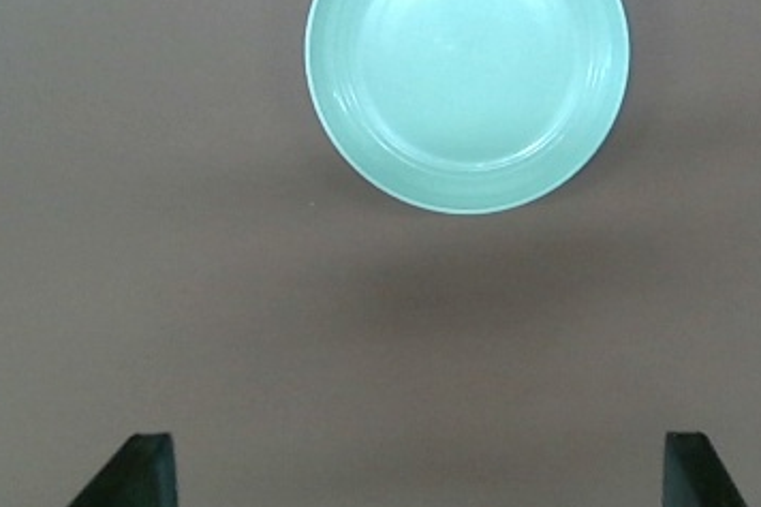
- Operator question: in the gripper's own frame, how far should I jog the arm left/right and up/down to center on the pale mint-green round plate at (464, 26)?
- right 0.003 meters, then up 0.100 meters
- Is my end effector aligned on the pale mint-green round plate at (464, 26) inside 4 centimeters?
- no
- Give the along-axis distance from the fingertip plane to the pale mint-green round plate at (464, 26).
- about 0.365 meters
